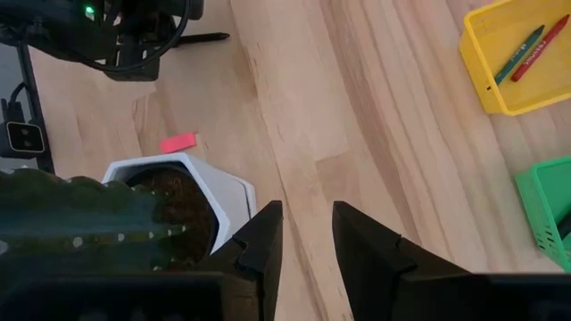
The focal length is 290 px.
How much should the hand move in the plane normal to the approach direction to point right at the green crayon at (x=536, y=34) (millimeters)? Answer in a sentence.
To center the green crayon at (x=536, y=34) on the tool axis, the gripper moves 273 mm right and 77 mm up.
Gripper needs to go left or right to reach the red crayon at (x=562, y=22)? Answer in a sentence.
With the gripper as reference, the red crayon at (x=562, y=22) sits to the right.
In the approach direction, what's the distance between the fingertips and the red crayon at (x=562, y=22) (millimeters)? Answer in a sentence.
The gripper's remaining advance to be level with the red crayon at (x=562, y=22) is 258 mm.
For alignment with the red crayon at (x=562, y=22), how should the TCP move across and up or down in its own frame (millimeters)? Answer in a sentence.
The in-plane displacement from the gripper axis to the red crayon at (x=562, y=22) amounts to 298 mm right and 89 mm up.
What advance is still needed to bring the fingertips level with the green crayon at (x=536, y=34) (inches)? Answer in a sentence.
For the fingertips to be even with the green crayon at (x=536, y=34), the arm must advance 10.1 in.
